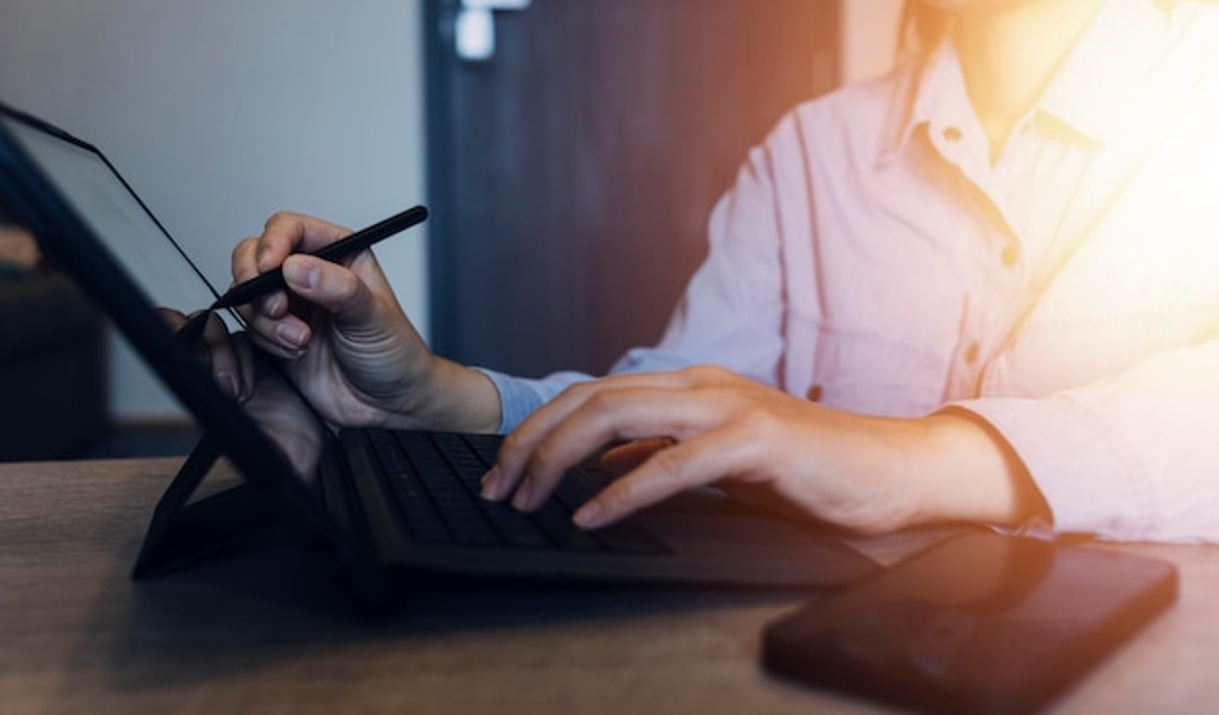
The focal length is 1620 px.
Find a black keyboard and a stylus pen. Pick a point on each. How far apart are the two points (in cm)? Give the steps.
Black keyboard: pixel (480, 521), depth ~ 71.4 cm
Stylus pen: pixel (324, 254), depth ~ 100.4 cm
Gap in the image plane ~ 18.1 cm
Depth gap = 100.4 - 71.4 = 29.0 cm
Straight-line distance = sqrt(gap in the image plane**2 + depth gap**2) = sqrt(18.1**2 + 29.0**2) = 34.2 cm
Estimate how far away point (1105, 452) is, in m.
0.82
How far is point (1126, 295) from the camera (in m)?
1.10
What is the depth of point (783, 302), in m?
1.40
